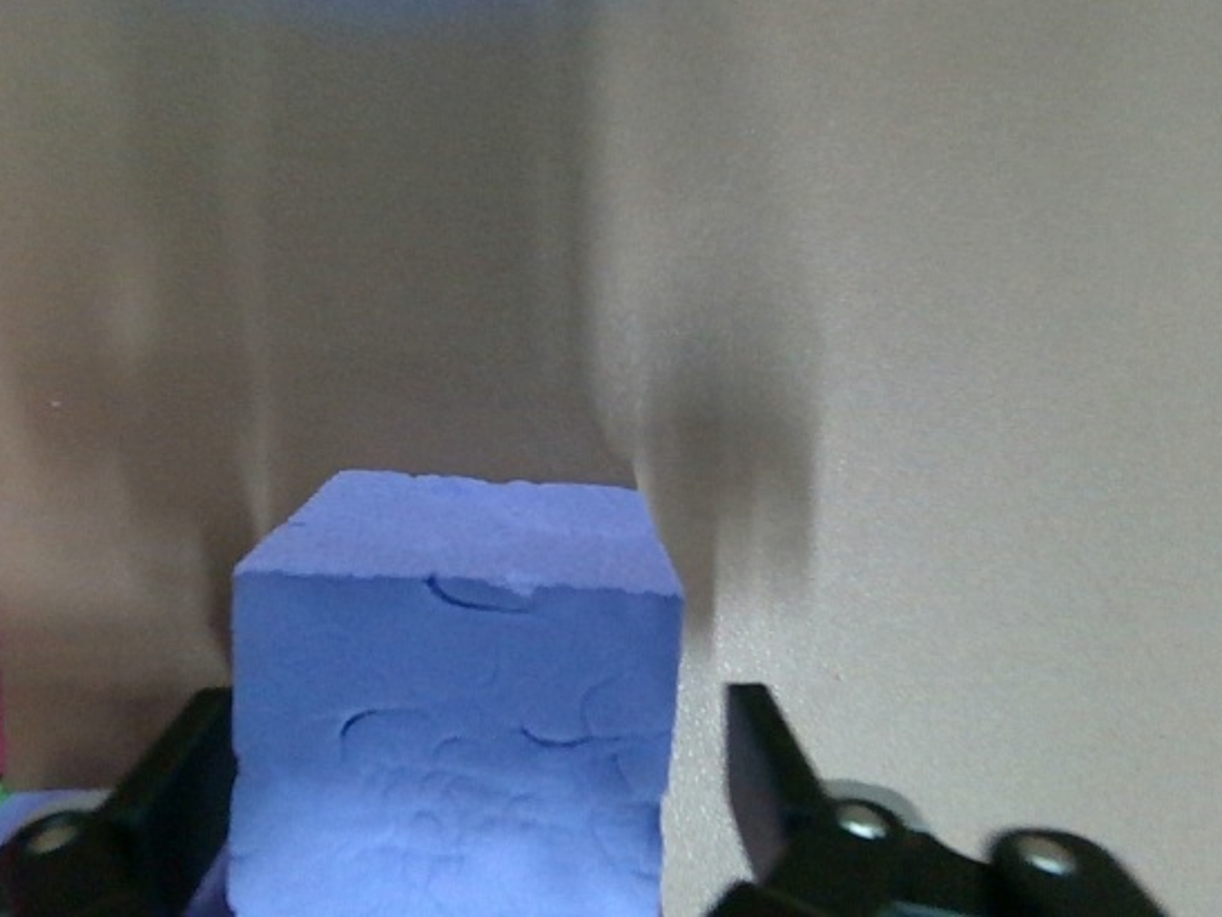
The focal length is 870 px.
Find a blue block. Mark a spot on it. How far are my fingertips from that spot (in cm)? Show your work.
Where the fingertips would meet: at (485, 699), depth ~ 16.4 cm
Blue block: at (460, 695), depth ~ 11.5 cm
Ahead = object depth - fingertip depth = 11.5 - 16.4 = -4.9 cm
Right of the fingertips ~ 0.0 cm
Down from the fingertips ~ -1.8 cm
Total distance = sqrt(ahead**2 + right**2 + down**2) = sqrt((-4.9)**2 + 0.0**2 + (-1.8)**2) = 5.2 cm
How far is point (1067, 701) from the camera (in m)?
0.174
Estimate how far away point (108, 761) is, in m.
0.177
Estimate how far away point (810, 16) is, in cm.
15.9
